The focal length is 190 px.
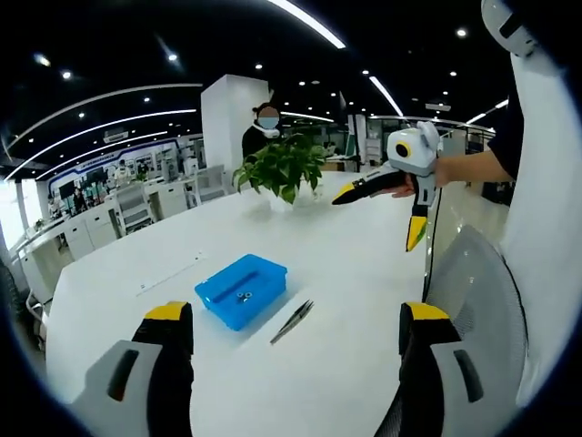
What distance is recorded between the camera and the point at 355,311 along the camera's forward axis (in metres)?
0.322

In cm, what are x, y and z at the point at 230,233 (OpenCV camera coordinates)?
(-24.2, 5.4, 69.3)

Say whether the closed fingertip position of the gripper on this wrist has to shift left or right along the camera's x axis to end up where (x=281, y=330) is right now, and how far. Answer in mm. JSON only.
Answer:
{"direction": "left", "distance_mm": 27}

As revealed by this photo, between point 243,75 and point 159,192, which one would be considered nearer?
point 159,192

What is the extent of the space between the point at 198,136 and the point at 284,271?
22.370 ft

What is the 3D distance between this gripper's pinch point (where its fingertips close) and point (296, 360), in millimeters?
201

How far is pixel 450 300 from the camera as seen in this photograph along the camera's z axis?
250 millimetres

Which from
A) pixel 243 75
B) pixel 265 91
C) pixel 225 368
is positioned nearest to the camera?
pixel 225 368

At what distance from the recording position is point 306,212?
33.47 inches

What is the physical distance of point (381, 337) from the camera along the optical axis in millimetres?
255

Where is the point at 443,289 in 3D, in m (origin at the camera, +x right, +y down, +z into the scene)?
(0.314, 0.148, 0.297)

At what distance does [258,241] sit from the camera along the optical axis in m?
0.624

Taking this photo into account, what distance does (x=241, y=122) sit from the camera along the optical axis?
3.090 metres

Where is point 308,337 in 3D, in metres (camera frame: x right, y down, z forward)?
(0.023, 0.199, 0.280)

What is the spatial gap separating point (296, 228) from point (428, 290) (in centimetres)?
49.2

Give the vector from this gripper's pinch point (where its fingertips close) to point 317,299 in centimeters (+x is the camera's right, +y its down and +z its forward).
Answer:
(4.3, 10.4, 25.2)

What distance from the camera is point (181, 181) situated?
2416 millimetres

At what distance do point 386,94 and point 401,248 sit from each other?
5220mm

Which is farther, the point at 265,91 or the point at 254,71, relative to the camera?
the point at 265,91

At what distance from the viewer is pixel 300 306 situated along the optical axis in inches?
13.87

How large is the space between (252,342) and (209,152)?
3.932 meters

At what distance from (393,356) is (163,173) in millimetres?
3764

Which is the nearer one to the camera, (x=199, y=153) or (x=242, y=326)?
(x=242, y=326)

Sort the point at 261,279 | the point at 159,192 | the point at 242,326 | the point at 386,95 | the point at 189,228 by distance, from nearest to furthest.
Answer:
the point at 242,326 < the point at 261,279 < the point at 189,228 < the point at 159,192 < the point at 386,95

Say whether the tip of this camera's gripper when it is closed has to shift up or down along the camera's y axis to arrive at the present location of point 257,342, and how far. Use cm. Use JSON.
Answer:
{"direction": "down", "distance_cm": 15.0}

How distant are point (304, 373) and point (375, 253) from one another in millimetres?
377

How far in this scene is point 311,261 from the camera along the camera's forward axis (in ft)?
1.633
